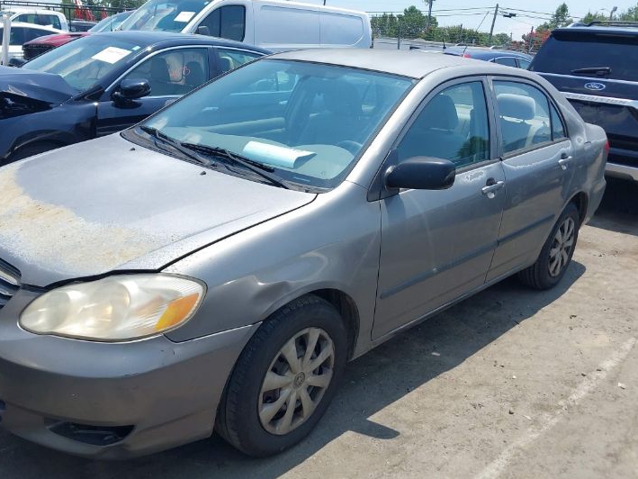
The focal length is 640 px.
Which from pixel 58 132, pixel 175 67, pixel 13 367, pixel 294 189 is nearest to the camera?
pixel 13 367

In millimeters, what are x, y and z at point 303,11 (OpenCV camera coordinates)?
(-267, -3953, 11080)

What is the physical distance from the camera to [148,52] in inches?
221

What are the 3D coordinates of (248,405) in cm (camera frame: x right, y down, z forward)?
(-28, 65, 251)

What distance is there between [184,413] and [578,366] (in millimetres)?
2545

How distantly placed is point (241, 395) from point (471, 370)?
171 centimetres

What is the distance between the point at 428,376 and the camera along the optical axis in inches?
141

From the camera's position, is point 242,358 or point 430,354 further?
point 430,354

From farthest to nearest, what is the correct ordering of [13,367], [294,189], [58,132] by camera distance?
[58,132] > [294,189] > [13,367]

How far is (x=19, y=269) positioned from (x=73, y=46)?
459cm

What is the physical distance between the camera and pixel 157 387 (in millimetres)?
2207

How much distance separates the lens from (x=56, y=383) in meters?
2.15

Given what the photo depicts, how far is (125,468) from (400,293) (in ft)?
4.93

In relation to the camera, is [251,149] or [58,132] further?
[58,132]

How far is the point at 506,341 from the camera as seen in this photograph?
13.5 feet

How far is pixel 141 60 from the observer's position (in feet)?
18.2

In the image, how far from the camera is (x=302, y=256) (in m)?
2.62

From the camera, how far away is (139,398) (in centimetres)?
219

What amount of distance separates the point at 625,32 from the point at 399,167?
5228 mm

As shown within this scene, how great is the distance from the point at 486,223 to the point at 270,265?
65.4 inches

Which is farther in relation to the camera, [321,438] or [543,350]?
[543,350]

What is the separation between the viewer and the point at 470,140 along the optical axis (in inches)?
145

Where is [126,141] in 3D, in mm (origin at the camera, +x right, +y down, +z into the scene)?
(-1067, -541, 3517)
